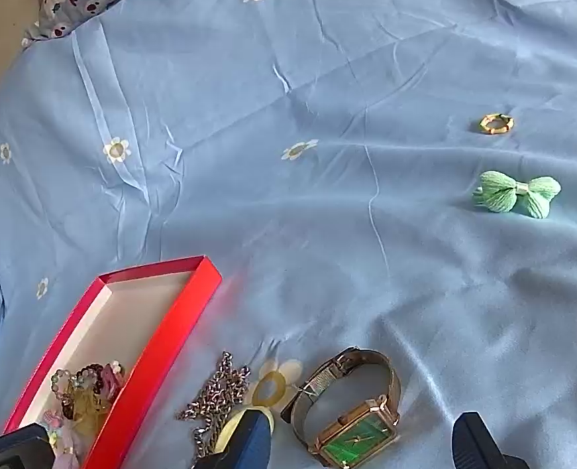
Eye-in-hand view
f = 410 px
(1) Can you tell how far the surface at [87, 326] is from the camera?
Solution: Approximately 0.442 m.
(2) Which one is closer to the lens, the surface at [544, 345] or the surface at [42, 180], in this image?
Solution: The surface at [544, 345].
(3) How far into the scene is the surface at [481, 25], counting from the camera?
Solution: Approximately 0.406 m.
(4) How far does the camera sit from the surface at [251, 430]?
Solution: Approximately 0.101 m.
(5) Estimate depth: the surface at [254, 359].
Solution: Approximately 0.255 m.
